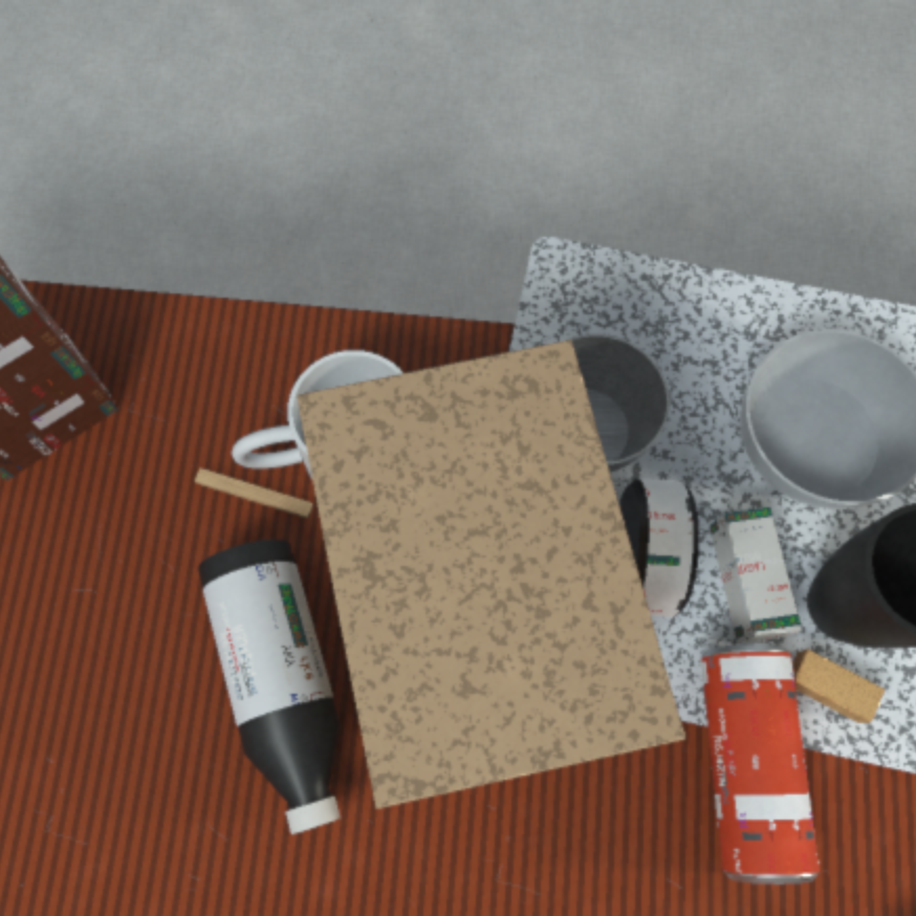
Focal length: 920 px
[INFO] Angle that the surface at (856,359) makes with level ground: 74°
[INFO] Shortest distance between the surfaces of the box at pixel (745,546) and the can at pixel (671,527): 3.0 centimetres
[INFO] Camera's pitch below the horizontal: 71°
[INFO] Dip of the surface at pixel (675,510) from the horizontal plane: 19°
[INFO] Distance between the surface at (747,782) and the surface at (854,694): 10.1 centimetres
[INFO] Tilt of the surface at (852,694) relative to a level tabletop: 1°
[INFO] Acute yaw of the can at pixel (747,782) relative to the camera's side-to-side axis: 88°
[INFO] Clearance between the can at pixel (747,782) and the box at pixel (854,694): 0.6 centimetres
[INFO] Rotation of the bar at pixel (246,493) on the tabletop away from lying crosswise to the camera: 17°
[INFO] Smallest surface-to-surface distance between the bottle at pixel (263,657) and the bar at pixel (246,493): 3.0 centimetres
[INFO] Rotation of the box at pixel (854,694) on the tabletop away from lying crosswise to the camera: 28°
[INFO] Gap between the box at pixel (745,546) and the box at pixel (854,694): 1.3 centimetres
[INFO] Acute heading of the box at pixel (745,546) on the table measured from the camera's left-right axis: 81°
